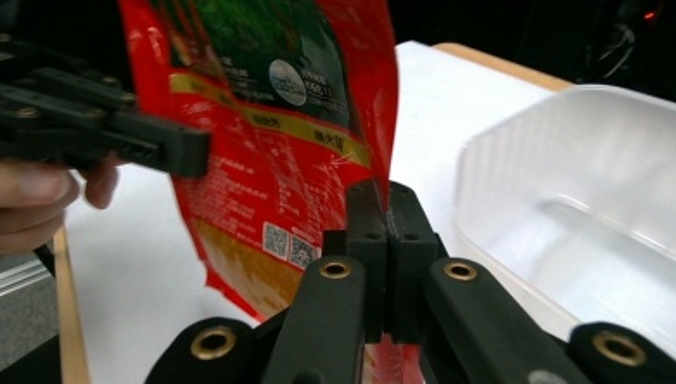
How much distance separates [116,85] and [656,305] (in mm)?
326

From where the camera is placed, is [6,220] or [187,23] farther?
[6,220]

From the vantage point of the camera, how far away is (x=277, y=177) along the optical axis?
152mm

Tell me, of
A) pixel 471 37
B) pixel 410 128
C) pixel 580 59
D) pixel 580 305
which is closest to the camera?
pixel 580 305

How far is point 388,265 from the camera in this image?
8.1 centimetres

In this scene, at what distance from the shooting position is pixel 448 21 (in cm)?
143.0

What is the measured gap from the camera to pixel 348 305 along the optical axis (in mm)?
61

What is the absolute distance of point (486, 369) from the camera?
5.0cm

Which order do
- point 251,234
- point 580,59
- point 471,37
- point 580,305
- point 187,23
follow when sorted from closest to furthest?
point 187,23
point 251,234
point 580,305
point 580,59
point 471,37

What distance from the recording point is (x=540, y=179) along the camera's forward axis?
0.273 meters

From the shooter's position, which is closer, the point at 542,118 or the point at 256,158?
the point at 256,158

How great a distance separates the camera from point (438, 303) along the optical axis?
6.6 cm

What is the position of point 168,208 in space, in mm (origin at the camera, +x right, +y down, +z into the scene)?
(-146, 14, 326)

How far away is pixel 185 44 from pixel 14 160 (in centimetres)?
8.3

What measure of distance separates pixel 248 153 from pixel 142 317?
0.524 ft

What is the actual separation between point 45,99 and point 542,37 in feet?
4.901

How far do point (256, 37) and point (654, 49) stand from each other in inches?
76.79

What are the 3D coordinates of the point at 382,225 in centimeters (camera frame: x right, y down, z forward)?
(1.0, 0.8, 8.5)

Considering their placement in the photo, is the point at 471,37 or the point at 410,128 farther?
the point at 471,37

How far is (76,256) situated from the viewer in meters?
0.291

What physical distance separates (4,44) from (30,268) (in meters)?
1.297

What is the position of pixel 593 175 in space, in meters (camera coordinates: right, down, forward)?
(0.185, -0.012, 0.267)

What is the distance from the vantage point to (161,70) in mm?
161
